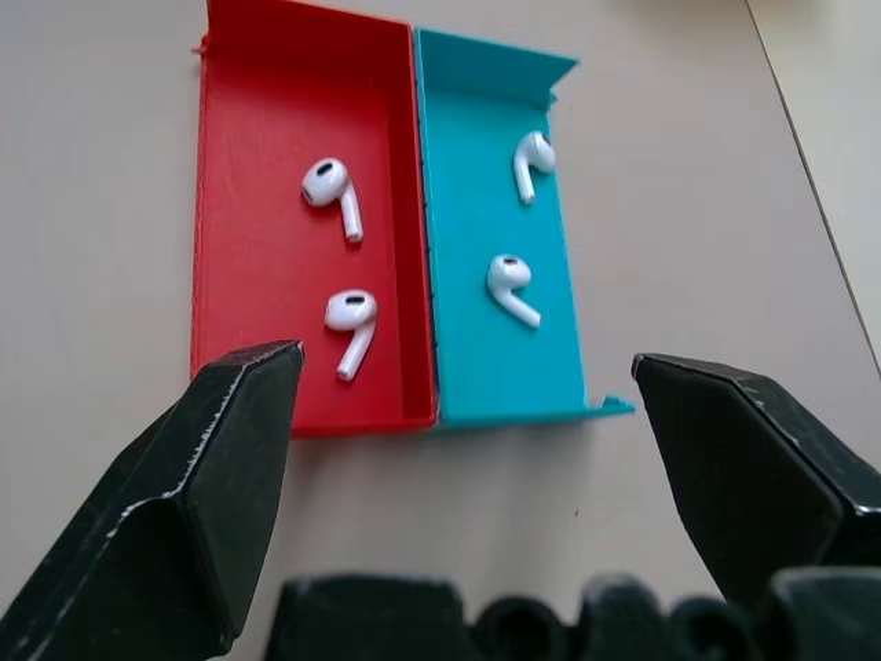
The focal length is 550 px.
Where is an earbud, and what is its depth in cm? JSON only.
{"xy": [325, 182], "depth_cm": 18.6}
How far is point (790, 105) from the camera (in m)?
0.30
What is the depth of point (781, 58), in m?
0.31
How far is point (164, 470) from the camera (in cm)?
6.0
